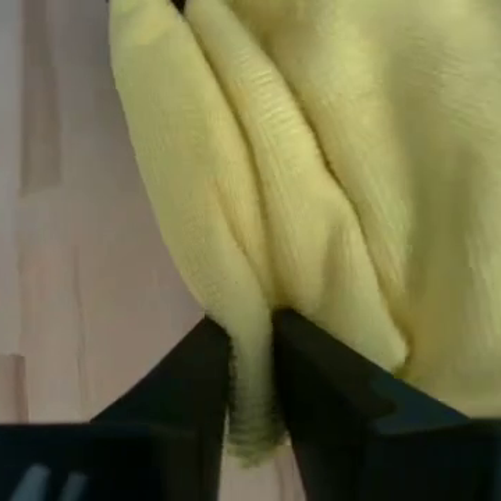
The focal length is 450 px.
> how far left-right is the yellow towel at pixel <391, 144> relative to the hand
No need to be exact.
right: 3 cm
